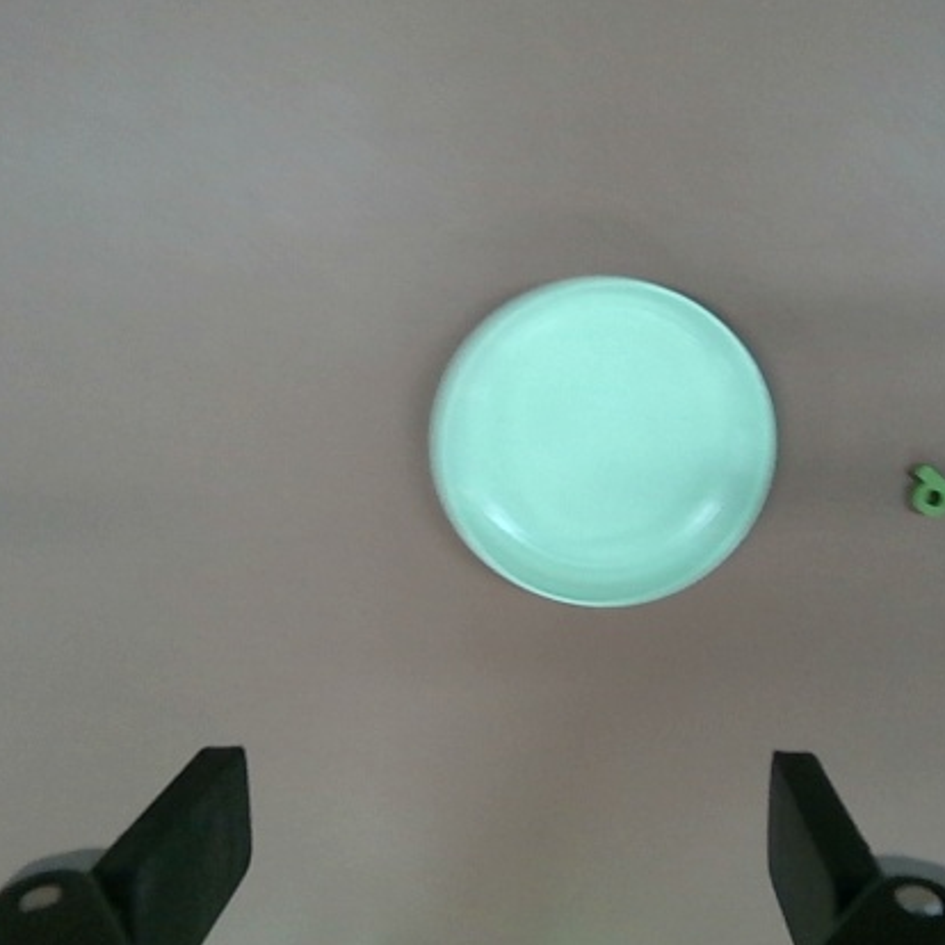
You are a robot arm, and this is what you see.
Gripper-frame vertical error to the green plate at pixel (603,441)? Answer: up 4.4cm
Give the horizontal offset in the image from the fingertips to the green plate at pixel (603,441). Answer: right 3.4cm
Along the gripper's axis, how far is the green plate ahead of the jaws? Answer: 38.5cm
